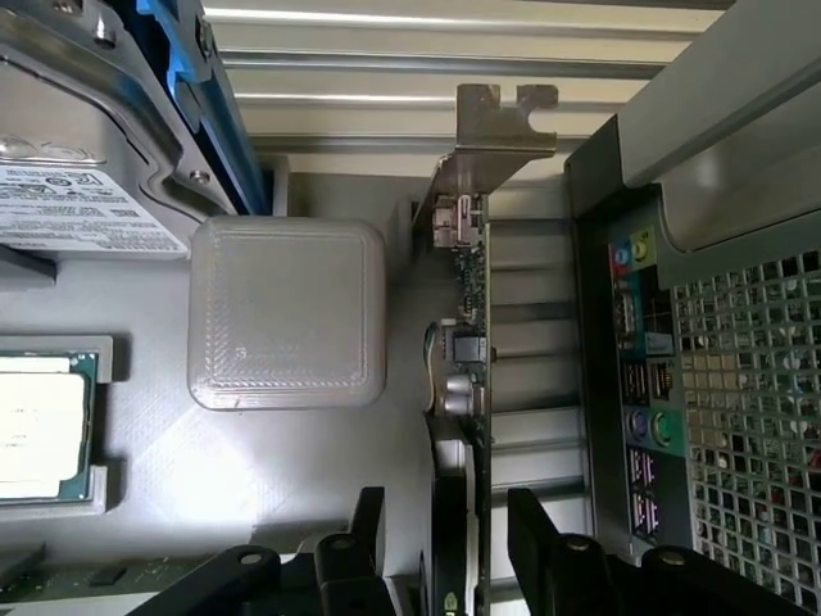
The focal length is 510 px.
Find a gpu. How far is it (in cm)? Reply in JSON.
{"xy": [479, 334], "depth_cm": 13.8}
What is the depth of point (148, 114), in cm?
9.2
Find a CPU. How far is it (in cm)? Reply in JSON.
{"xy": [39, 422], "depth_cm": 17.8}
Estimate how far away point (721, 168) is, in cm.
17.2
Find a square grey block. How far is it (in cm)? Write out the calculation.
Location: (290, 316)
Edges: (189, 313), (385, 313)
Size in the image = 385 - 189 = 196 px
True size ≈ 2.8 cm
Depth = focal length · true size / size in the image = 510 · 2.8 / 196 = 7.3 cm
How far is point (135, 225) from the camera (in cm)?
14.8
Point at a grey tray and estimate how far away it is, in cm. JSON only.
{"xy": [193, 502], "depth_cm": 19.6}
